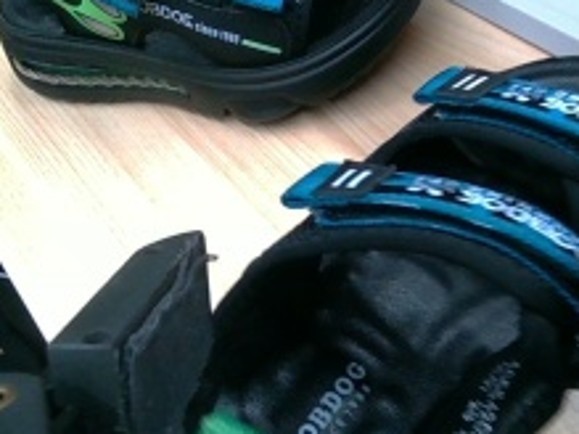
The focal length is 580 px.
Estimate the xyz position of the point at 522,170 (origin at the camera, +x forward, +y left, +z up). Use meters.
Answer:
(0.153, -0.064, 0.013)

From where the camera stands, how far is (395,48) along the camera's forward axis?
0.800 ft

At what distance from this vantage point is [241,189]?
0.222 meters

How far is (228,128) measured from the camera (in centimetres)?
24.0

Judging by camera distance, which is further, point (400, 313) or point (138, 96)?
point (138, 96)

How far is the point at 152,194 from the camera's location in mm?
230

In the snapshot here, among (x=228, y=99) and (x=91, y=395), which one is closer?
(x=91, y=395)

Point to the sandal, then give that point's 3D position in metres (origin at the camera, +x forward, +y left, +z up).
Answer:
[424, 345], at (0.143, -0.034, -0.032)

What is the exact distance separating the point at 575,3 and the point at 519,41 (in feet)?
0.085

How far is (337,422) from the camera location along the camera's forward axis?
0.139 meters

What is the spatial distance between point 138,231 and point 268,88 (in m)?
0.072

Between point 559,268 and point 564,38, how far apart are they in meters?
0.143

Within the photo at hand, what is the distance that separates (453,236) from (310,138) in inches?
4.46

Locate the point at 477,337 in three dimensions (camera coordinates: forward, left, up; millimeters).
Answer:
(139, -47, -30)

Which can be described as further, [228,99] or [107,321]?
[228,99]

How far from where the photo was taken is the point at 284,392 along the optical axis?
143mm

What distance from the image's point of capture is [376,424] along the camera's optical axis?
13.8 centimetres

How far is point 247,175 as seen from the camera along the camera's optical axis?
22.6cm
